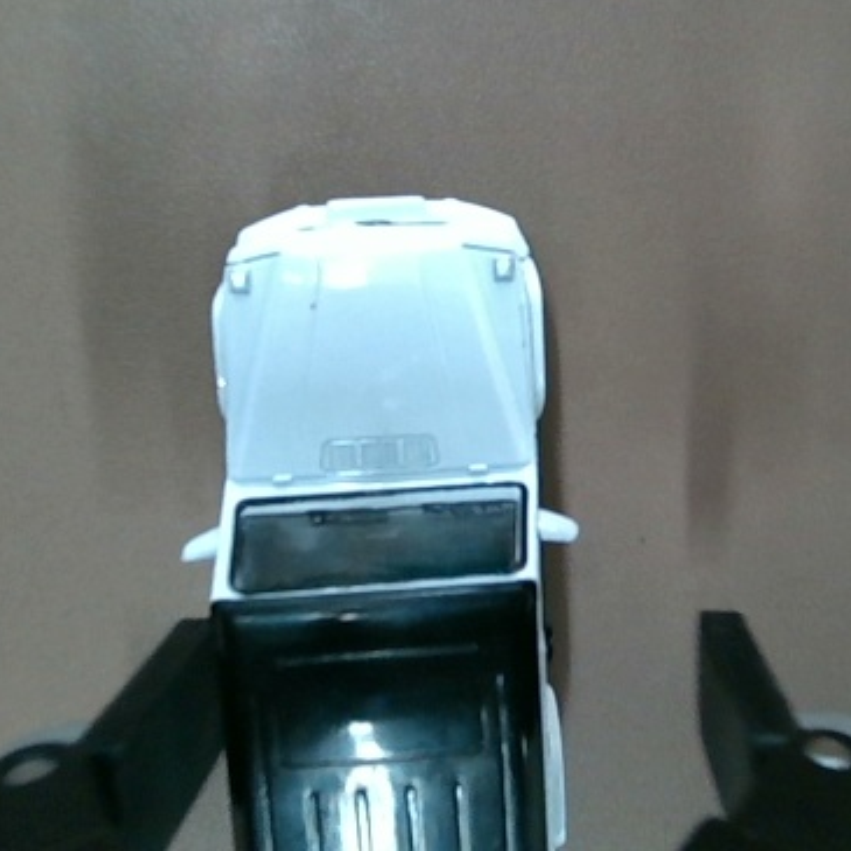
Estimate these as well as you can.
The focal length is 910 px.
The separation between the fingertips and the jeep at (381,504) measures 4.8 centimeters.
